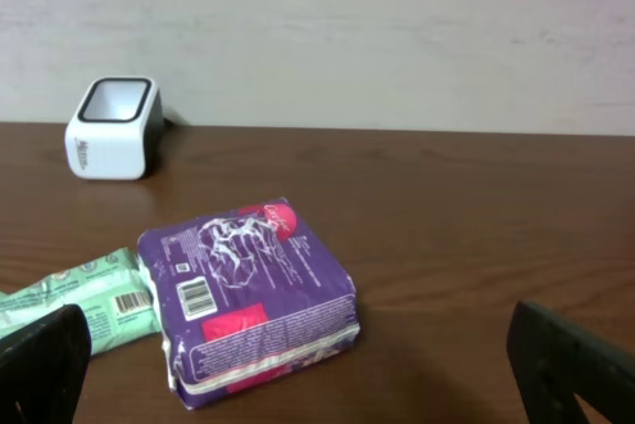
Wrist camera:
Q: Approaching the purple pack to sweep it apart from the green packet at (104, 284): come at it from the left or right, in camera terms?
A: Left
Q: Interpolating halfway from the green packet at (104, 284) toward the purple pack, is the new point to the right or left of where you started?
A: Right
